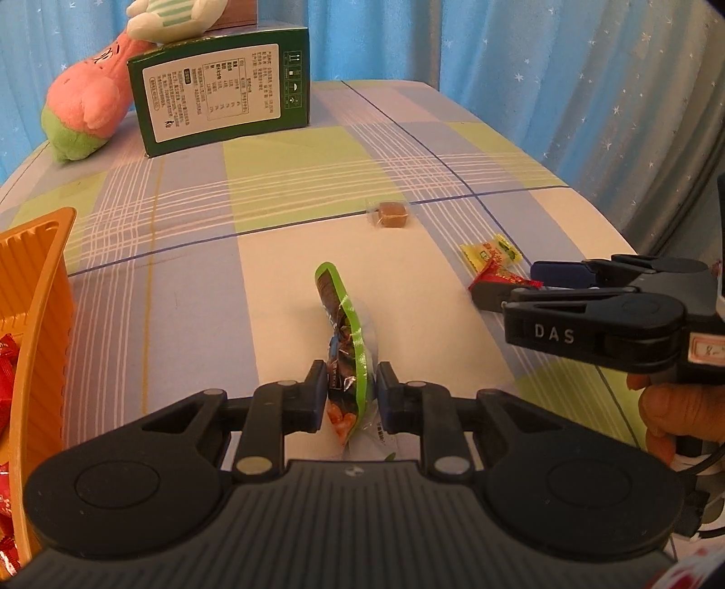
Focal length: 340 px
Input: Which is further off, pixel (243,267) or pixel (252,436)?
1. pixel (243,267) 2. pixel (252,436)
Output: 1
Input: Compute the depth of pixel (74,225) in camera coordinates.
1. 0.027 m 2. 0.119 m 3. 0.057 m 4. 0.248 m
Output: 4
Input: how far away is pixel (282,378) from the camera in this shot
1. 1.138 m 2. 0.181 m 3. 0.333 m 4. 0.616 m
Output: 2
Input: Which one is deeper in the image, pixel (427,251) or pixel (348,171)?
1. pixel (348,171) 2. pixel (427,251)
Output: 1
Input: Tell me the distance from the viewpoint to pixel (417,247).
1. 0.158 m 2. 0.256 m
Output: 2
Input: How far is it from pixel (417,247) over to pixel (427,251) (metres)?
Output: 0.009 m
